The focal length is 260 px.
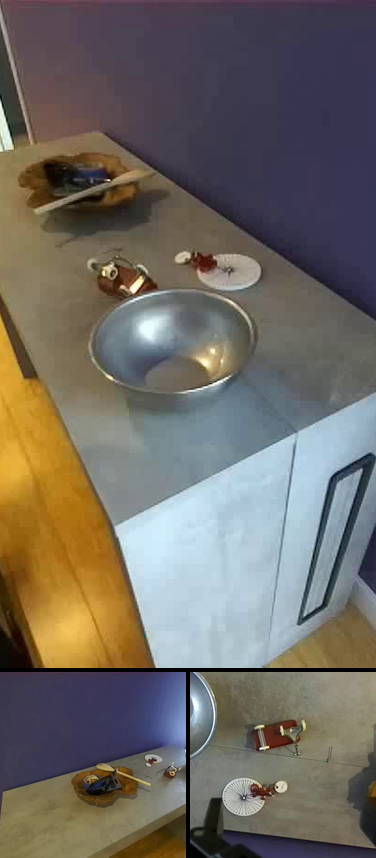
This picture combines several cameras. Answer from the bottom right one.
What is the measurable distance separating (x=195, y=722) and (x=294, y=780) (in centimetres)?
26.2

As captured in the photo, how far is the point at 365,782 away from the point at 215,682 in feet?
1.332

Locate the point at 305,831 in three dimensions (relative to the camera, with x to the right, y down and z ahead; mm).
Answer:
(57, 172, 671)

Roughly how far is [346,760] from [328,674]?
19.0 centimetres

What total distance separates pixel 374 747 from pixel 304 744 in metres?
0.152

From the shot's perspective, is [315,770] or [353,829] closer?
[315,770]

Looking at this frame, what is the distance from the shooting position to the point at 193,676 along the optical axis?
46.2 centimetres

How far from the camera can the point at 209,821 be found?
0.123m

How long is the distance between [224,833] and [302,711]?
1.174 ft

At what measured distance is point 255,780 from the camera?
604mm

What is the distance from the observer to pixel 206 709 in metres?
0.512

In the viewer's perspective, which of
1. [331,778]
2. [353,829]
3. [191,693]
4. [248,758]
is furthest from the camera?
[353,829]

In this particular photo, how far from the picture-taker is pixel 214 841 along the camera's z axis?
0.346 ft

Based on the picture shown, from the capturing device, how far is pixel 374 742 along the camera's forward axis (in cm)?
60.4

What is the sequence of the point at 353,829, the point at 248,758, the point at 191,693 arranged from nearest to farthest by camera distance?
the point at 191,693 < the point at 248,758 < the point at 353,829

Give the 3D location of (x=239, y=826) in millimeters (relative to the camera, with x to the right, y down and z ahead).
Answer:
(-111, 156, 643)

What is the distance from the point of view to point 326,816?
661 mm

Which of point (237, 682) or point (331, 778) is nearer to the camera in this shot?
point (237, 682)

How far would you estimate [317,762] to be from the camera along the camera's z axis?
607 mm

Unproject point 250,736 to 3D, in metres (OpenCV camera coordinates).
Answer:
(-0.072, -0.063, 0.567)

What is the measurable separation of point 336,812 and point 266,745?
0.257 m

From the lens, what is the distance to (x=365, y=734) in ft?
1.952
